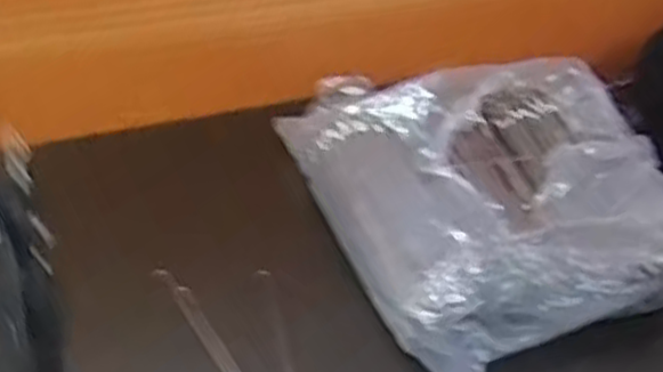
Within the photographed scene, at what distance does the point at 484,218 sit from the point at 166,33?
2.680 feet

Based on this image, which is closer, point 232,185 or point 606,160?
point 606,160

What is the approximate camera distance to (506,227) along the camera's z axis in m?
0.46

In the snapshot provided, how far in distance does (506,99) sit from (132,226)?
11.17 inches

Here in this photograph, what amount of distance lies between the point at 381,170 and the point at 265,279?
0.318ft

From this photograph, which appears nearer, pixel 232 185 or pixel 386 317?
pixel 386 317

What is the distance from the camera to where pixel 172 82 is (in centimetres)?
119.5

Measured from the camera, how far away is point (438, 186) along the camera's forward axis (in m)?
0.49

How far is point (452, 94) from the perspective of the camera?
55.8 centimetres

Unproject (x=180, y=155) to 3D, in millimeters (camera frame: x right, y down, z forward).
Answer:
(-112, -23, 623)

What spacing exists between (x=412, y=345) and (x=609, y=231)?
0.422 ft

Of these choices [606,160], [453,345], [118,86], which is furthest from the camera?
[118,86]

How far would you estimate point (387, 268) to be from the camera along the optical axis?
0.47 metres

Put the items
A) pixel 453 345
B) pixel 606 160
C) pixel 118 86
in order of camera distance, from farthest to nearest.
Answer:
pixel 118 86 → pixel 606 160 → pixel 453 345

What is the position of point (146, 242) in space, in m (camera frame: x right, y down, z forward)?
(-0.135, 0.041, 0.611)

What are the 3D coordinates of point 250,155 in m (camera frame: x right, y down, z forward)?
(-0.059, -0.022, 0.609)

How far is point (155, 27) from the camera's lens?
1179mm

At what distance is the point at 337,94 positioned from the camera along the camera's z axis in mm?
658

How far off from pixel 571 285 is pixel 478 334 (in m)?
0.06

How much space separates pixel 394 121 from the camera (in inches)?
21.06

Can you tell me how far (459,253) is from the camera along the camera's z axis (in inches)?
17.60

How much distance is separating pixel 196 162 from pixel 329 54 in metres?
0.63

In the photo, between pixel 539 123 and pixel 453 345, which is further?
pixel 539 123
